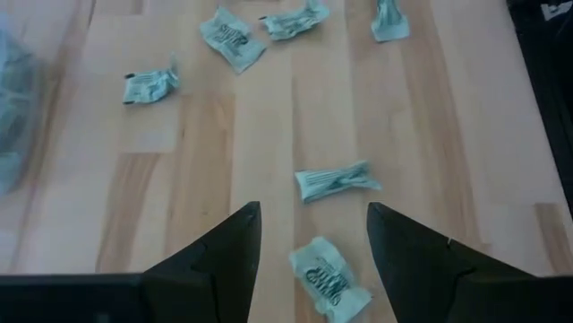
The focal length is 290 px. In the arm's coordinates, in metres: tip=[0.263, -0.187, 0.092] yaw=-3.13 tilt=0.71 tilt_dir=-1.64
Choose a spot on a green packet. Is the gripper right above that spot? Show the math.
Green packet: at (323, 273)
Spot straight below the gripper: (296, 239)
Offset right in the picture ≈ 0.016 m
Offset up in the picture ≈ -0.021 m
Picture right, in the arm's axes = (cos(yaw), sin(yaw)) = (cos(-3.13), sin(-3.13)) = (-1.000, -0.012)
Picture up, in the arm's axes = (-sin(yaw), cos(yaw)) = (0.012, -1.000)
Move = offset right · picture right + offset up · picture up = 0.016 · (-1.000, -0.012) + (-0.021) · (0.012, -1.000) = (-0.016, 0.021) m
Goal = tip + move = (0.263, -0.187) + (-0.016, 0.021) = (0.247, -0.166) m
Length of the move = √((-0.016)² + 0.021²) = 0.026 m
Lined up (within 0.02 m)? 0.026 ≥ 0.02, so no
